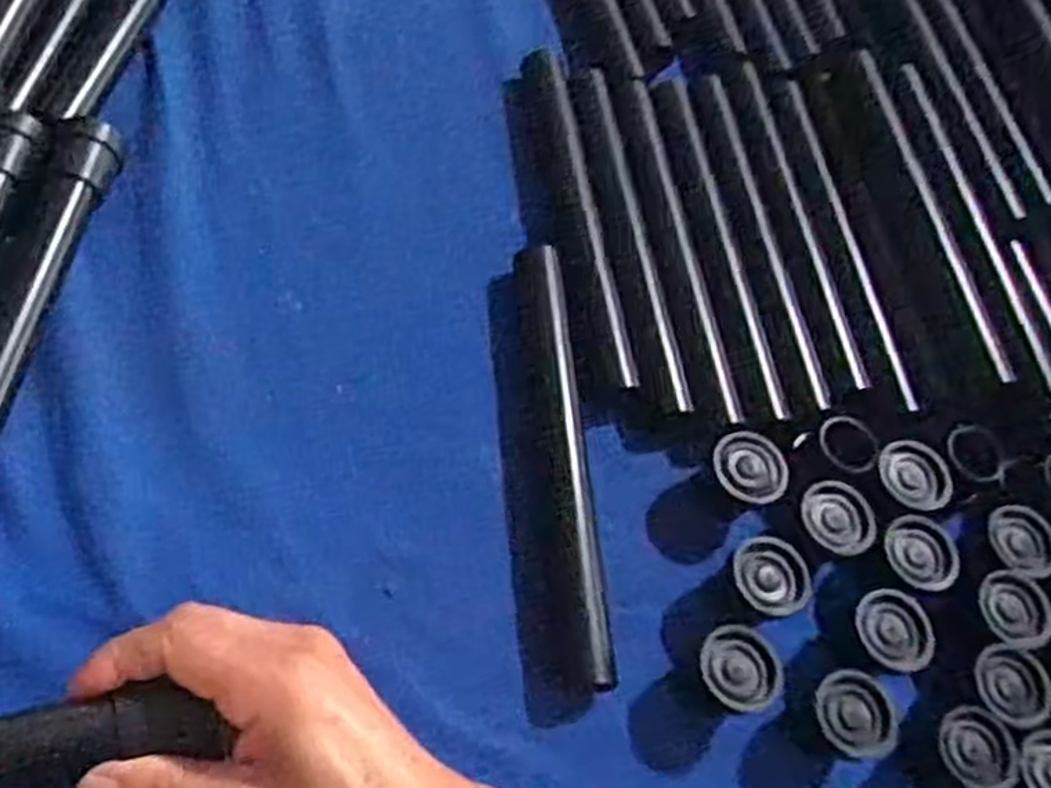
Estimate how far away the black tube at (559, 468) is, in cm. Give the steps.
Edge pixels: (533, 244), (590, 687)
True span ≈ 21.1 cm
Span in the image = √((590 - 533)² + (687 - 244)²) = 447 px
Focal length ≈ 990 px
Depth = focal length · true span / span in the image = 990 · 21.1 / 447 = 46.7 cm
